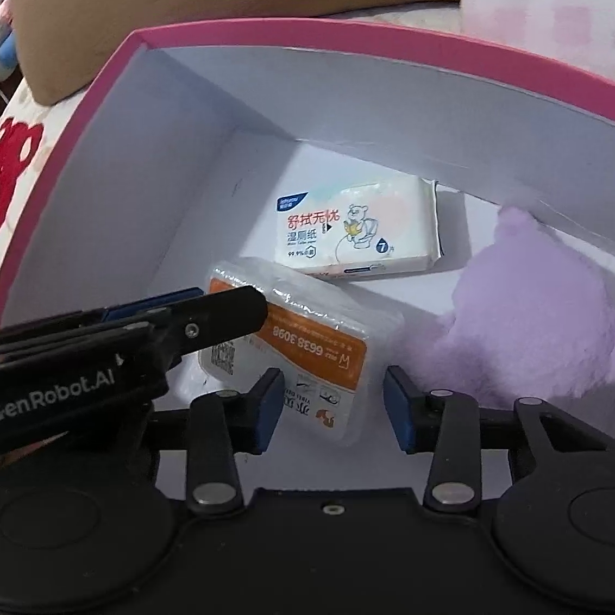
Would a gripper entering from the right border of the photo reach the purple plush toy sooner than one entering from the left border?
Yes
Where, right or left, would the purple plush toy be in a top-bottom flipped copy of the picture?
Right
In OpenGL-style texture coordinates with v = 0 at the bottom of the image, which has the greater v, the purple plush toy or the white wet-wipe pack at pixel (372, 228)?
The white wet-wipe pack
